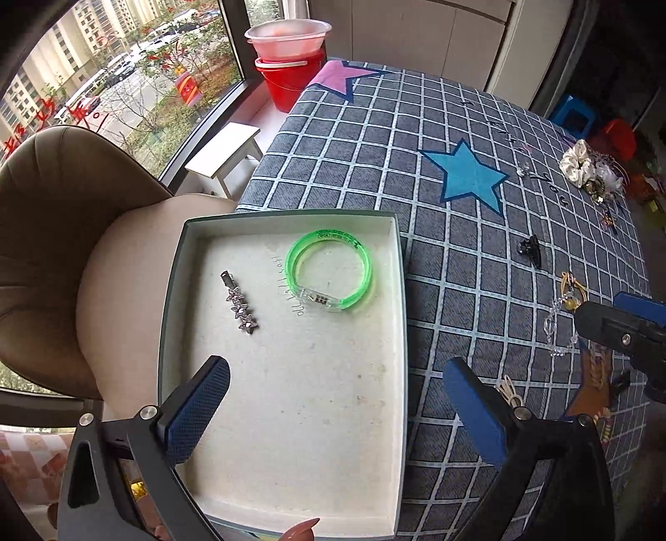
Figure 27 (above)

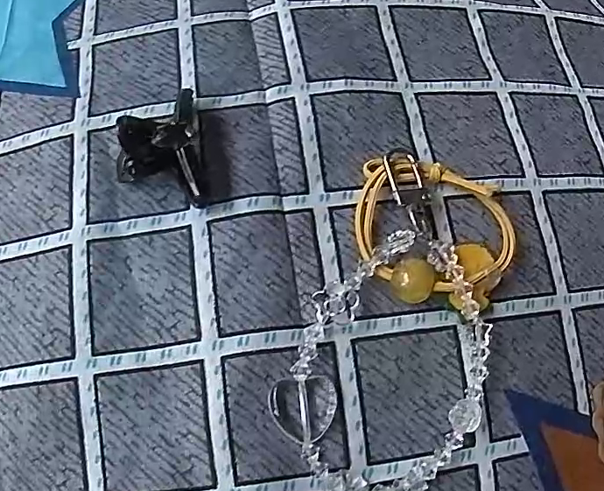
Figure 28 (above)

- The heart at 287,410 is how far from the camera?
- about 15.1 centimetres
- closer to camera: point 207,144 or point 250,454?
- point 250,454
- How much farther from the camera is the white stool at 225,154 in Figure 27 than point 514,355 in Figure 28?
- 64.0 centimetres
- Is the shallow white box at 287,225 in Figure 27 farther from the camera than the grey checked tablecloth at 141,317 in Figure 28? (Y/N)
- Y
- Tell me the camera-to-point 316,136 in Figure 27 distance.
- about 30.5 centimetres
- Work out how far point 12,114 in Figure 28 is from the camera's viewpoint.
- about 18.5 centimetres
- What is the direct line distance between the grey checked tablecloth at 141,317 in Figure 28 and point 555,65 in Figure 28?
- about 19.6 centimetres
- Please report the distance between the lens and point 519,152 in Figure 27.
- about 29.8 centimetres
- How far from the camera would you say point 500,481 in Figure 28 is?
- about 14.8 centimetres
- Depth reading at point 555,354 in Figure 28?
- about 16.4 centimetres
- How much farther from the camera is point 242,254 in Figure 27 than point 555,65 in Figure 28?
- 3.9 centimetres
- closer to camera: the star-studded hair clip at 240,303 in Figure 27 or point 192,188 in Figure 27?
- the star-studded hair clip at 240,303 in Figure 27
